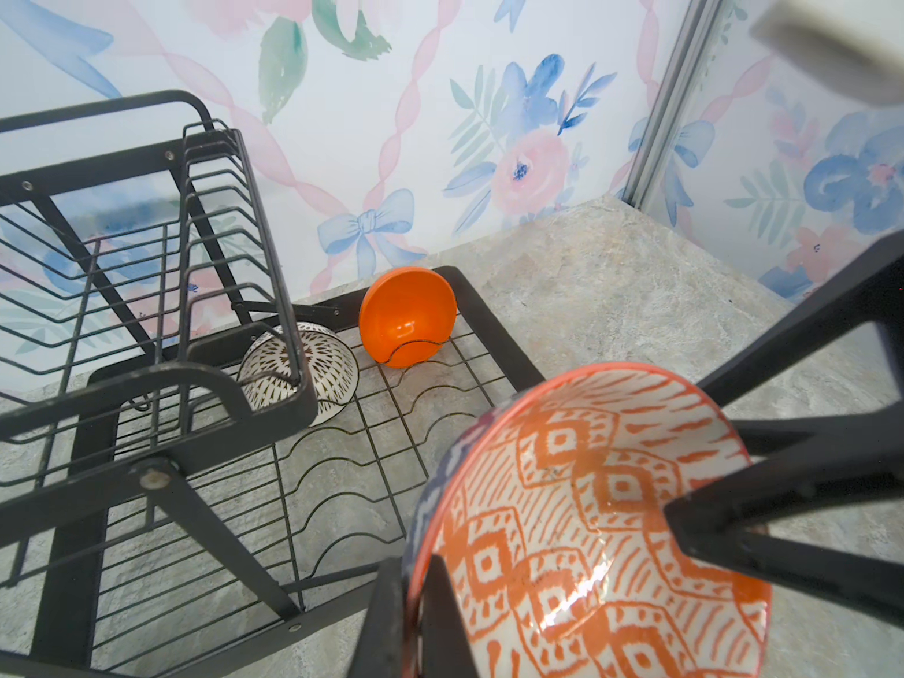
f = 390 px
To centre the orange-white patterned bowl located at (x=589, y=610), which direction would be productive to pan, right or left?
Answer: right
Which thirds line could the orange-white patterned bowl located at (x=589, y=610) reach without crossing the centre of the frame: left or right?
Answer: right
